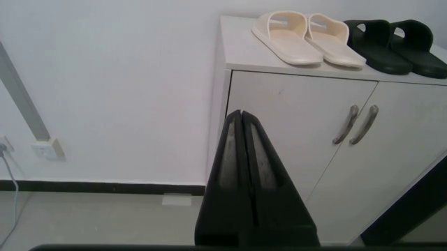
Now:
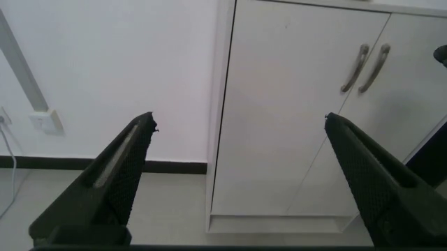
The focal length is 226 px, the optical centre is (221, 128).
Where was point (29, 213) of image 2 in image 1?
[32, 237]
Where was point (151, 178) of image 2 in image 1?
[151, 199]
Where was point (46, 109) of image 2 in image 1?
[48, 139]
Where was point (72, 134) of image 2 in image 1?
[73, 161]
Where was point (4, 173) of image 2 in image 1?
[4, 196]
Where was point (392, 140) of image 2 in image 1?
[382, 181]
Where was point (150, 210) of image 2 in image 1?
[150, 233]
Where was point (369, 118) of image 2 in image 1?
[360, 164]
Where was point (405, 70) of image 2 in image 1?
[393, 125]
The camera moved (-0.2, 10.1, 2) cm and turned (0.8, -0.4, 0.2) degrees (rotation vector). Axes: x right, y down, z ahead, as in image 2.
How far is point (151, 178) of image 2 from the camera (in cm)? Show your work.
In image 1: (151, 199)
Lens distortion: small
With the camera's turn undone = (151, 199) rotated by (-0.8, 0.4, -0.2) degrees = (153, 203)
Disparity in y = 203 - 178 = 25 px
Pixels from centre = 203 - 128 = 75 px
Depth = (focal length * move down - pixels from centre * move ahead) / disparity = (226 * 10.1 - 75 * 2) / 25 = (2282.6 - 150) / 25 = 2132.6 / 25 = 85.3 cm
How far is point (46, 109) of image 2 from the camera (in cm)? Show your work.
In image 1: (48, 139)
Lens distortion: small
With the camera's turn undone = (48, 139) rotated by (-0.8, 0.4, -0.2) degrees = (50, 143)
Disparity in y = 143 - 109 = 34 px
Pixels from centre = 143 - 128 = 15 px
Depth = (focal length * move down - pixels from centre * move ahead) / disparity = (226 * 10.1 - 15 * 2) / 34 = (2282.6 - 30) / 34 = 2252.6 / 34 = 66.3 cm
